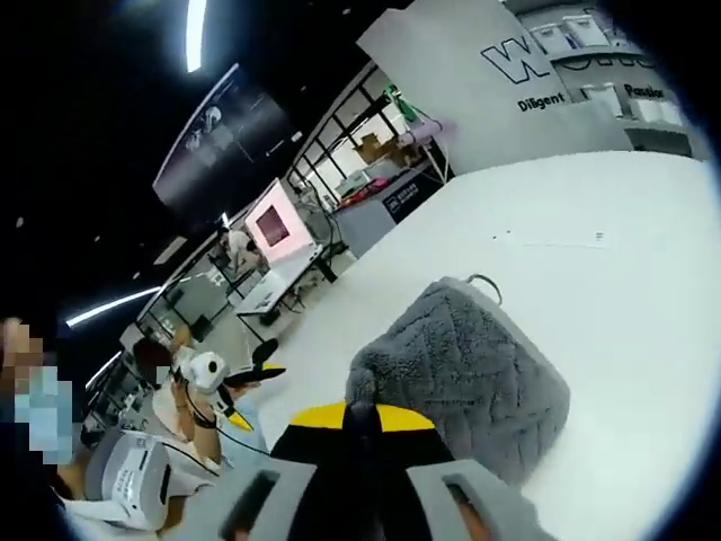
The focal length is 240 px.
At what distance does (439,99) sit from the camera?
5.997 ft

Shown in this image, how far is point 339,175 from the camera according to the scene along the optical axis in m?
4.862

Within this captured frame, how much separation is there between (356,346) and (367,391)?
1.094 feet

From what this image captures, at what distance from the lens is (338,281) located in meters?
0.771

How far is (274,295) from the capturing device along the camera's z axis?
23.64 inches

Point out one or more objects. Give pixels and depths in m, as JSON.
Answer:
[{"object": "fuzzy grey fabric", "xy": [463, 366], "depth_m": 0.104}]

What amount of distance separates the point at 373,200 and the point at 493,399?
2298 mm

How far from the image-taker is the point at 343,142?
409.1cm

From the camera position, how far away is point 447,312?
0.114 metres

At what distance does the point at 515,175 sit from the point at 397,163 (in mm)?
2181

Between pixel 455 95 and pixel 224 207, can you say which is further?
pixel 455 95

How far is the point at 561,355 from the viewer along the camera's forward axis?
0.186m

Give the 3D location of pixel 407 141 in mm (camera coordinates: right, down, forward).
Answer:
(424, -1397, 1906)

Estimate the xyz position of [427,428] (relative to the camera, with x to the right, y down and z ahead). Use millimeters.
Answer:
(26, 56, 81)

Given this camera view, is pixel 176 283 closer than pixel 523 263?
No

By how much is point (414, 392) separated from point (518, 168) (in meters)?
0.934

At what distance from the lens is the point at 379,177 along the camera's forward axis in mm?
2581

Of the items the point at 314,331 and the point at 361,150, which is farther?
the point at 361,150
